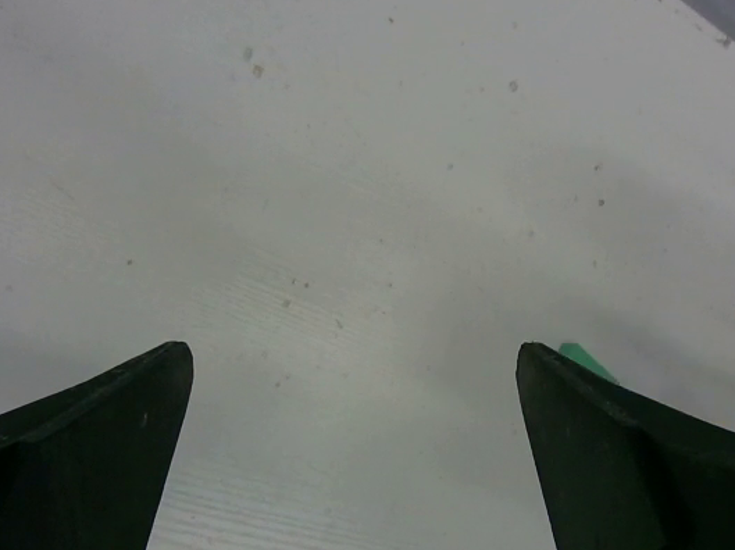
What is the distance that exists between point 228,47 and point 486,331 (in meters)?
0.236

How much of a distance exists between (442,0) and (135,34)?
0.661ft

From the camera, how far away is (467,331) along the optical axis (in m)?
0.353

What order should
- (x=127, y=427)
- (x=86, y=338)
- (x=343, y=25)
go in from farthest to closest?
1. (x=343, y=25)
2. (x=86, y=338)
3. (x=127, y=427)

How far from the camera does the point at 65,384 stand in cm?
26.7

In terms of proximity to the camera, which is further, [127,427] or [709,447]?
[127,427]

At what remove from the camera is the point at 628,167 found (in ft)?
1.382

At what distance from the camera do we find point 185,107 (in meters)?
0.304

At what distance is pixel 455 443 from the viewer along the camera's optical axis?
1.118 feet

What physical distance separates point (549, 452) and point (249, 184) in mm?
238

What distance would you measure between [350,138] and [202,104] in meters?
0.089

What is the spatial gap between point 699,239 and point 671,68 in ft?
0.476

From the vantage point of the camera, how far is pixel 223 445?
0.948ft

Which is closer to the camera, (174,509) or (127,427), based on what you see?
(127,427)

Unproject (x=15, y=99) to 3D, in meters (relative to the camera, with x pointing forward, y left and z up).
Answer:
(0.275, 0.176, 0.088)

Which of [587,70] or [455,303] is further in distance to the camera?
[587,70]

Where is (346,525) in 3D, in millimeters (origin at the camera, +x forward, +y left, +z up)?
(308, 12, -145)

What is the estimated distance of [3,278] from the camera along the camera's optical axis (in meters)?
0.264

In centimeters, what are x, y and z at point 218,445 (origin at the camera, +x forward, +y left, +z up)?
(28.8, 8.0, -9.1)

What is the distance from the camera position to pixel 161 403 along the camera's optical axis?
131mm

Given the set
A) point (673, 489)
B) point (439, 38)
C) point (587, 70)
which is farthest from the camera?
point (587, 70)

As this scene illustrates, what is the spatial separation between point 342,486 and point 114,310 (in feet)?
0.521

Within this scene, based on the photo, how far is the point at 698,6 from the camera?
46.8 centimetres
